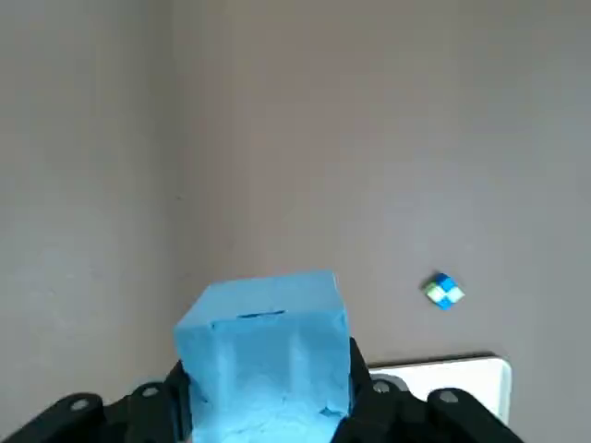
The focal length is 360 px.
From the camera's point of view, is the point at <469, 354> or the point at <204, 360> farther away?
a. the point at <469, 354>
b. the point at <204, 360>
a. the point at <469, 354>
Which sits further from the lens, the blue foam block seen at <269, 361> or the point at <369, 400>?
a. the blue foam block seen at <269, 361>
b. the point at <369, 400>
a. the blue foam block seen at <269, 361>
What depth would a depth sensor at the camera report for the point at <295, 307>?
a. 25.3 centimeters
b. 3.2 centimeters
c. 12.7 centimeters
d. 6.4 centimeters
c. 12.7 centimeters
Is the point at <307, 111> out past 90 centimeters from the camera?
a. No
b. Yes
a. No
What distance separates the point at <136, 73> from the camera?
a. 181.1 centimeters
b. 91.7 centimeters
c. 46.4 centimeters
c. 46.4 centimeters
